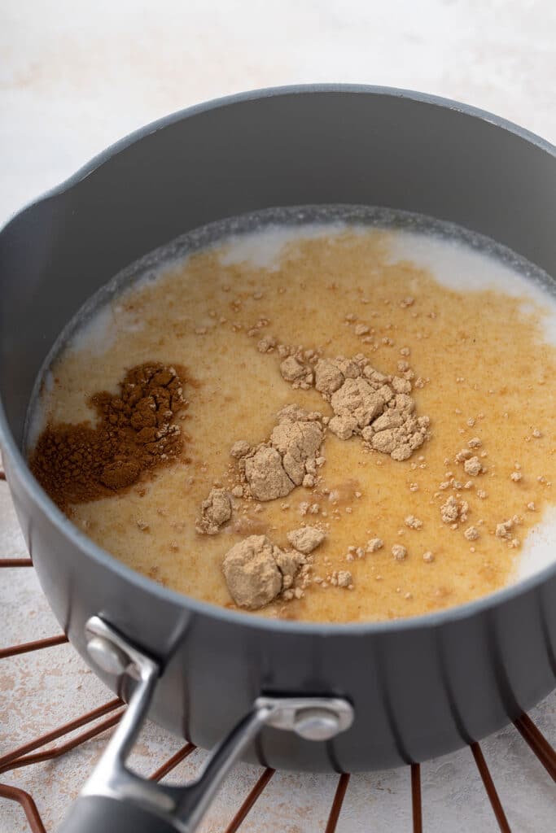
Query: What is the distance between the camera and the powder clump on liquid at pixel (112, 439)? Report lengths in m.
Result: 0.442 meters
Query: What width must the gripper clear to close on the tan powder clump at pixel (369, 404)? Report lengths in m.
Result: 0.025 meters
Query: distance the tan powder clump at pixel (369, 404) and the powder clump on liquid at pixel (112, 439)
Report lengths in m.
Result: 0.068 meters
